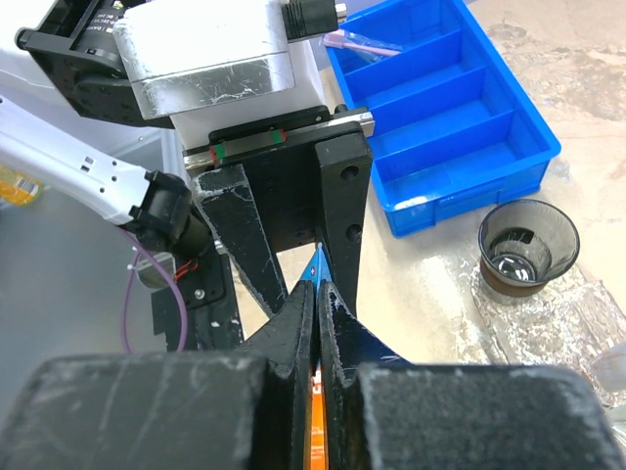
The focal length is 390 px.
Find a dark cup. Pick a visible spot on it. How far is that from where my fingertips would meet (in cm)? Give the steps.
Where the fingertips would meet: pixel (317, 287), depth ≈ 14.9 cm
Dark cup: pixel (529, 242), depth ≈ 40.0 cm
Ahead = object depth − fingertip depth = 40.0 − 14.9 = 25.1 cm
Right of the fingertips ≈ 22.0 cm
Down from the fingertips ≈ -1.6 cm
Distance = √(ahead² + right² + down²) = √(25.1² + 22.0² + (-1.6)²) = 33.4 cm
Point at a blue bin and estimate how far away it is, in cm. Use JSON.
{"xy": [462, 142], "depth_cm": 49.2}
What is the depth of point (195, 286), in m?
0.546
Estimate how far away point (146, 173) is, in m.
0.452
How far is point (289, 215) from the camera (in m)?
0.196
